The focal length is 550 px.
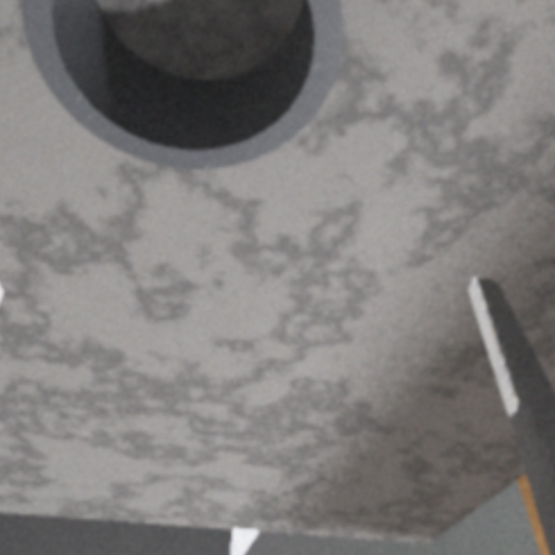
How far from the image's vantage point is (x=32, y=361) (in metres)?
0.370

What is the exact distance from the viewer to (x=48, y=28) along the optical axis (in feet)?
0.488

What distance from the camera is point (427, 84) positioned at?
0.716 feet

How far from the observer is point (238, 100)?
0.653 feet

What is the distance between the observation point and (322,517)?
608 millimetres

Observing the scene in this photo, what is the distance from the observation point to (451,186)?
26.1 centimetres

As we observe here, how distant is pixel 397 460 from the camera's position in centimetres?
50.1

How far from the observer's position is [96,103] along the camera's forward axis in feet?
0.562

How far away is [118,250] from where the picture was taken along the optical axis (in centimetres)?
28.9

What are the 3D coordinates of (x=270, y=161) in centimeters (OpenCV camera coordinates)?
(-0.4, -5.5, 24.7)
